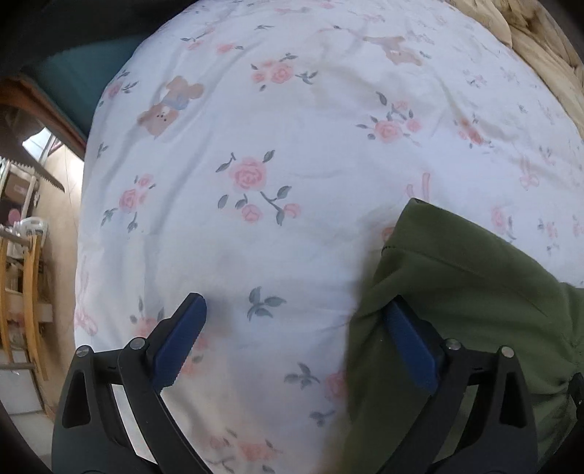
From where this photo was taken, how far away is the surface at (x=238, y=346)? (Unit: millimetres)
That's 103mm.
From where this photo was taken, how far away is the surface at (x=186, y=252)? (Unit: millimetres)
That's 116mm.
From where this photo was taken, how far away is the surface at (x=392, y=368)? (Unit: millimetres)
That's 92mm.
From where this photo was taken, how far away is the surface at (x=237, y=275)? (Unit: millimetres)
That's 113mm.
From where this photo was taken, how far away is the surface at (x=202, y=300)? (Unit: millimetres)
That's 104mm.
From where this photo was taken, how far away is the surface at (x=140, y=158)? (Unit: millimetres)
That's 133mm.
